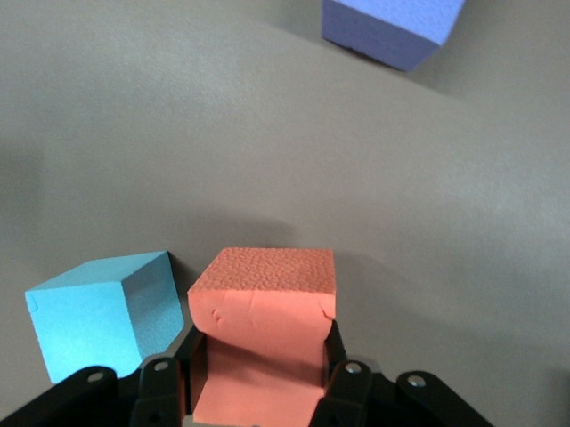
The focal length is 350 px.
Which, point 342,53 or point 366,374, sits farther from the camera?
point 342,53

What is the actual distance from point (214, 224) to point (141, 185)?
0.059 m

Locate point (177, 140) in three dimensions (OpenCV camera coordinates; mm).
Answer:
(-75, -52, 233)

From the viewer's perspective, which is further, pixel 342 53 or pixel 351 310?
pixel 351 310

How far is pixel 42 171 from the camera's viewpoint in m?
0.247

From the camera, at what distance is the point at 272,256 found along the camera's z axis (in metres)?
0.172

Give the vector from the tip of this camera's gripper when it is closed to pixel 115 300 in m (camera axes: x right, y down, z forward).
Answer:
(-0.086, -0.016, 0.027)

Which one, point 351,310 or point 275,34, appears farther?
point 351,310

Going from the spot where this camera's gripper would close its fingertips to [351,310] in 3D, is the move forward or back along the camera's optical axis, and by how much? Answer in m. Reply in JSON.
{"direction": "forward", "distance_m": 0.077}

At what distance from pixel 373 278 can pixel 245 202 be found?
0.335 feet

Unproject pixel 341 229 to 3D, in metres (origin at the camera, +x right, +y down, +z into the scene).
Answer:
(0.036, 0.008, 0.232)

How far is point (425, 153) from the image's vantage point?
0.218 m

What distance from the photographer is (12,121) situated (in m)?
0.243

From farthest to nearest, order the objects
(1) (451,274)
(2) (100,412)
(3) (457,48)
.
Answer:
(1) (451,274)
(3) (457,48)
(2) (100,412)

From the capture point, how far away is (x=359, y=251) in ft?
0.767

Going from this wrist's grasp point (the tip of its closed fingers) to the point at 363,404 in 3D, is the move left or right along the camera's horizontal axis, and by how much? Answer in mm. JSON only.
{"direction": "right", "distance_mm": 31}

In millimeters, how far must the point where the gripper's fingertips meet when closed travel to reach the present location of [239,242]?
92

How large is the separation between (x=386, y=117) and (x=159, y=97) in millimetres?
149

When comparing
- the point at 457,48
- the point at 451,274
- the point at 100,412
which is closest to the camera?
the point at 100,412

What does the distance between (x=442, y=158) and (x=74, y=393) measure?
218 mm

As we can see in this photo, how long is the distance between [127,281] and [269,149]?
0.118 m

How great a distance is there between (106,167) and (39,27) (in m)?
0.101

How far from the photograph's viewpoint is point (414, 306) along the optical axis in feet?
0.777

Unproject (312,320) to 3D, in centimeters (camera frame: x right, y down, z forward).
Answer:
(0.9, 4.0, 13.3)

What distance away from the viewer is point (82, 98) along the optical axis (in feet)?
0.770

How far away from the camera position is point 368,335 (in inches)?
9.60

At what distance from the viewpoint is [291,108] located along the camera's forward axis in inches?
8.73
